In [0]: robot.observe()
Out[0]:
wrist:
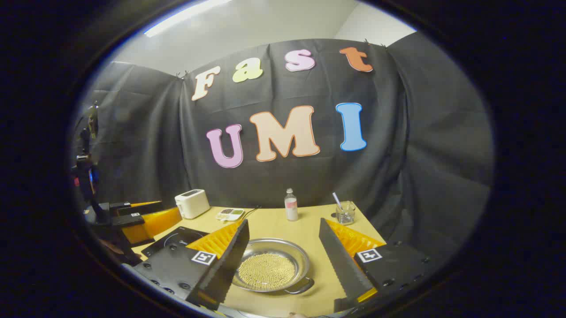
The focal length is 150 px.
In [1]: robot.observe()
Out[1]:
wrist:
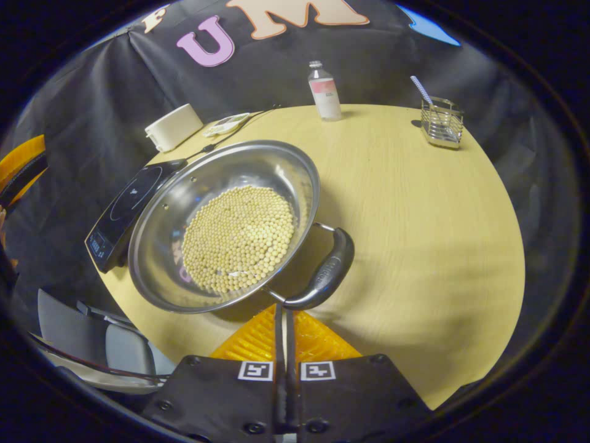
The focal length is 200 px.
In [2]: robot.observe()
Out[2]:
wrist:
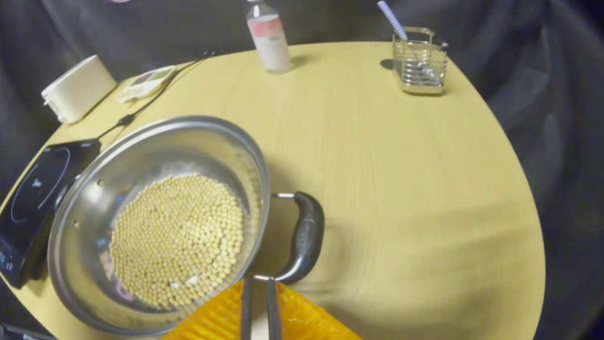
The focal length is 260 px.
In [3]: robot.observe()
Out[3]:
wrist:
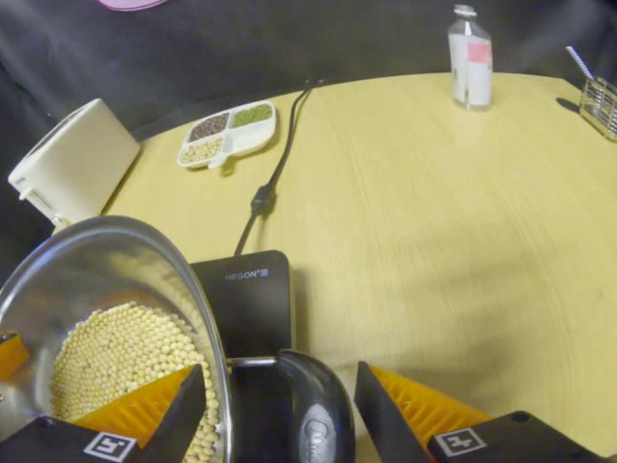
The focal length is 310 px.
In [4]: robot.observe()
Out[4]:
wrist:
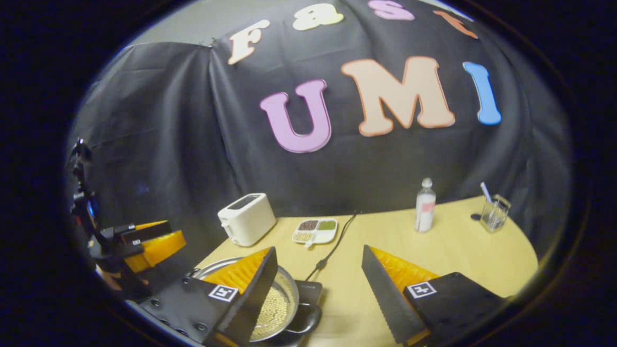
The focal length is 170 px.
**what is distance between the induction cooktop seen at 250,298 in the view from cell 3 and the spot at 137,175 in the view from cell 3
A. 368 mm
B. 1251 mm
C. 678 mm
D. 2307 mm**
A

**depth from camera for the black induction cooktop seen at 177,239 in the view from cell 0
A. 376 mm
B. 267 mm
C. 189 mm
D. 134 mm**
A

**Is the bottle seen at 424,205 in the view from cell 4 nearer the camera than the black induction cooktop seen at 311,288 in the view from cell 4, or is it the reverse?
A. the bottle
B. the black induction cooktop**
B

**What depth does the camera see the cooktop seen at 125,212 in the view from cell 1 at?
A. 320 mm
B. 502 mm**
A

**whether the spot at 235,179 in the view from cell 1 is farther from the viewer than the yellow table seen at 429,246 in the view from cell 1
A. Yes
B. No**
A

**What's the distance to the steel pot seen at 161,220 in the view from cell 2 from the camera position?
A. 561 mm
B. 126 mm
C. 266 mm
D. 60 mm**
C

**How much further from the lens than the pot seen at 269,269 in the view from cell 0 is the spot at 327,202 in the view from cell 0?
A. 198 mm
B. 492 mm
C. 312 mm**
B

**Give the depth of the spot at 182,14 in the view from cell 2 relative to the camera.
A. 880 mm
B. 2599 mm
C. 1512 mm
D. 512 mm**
D

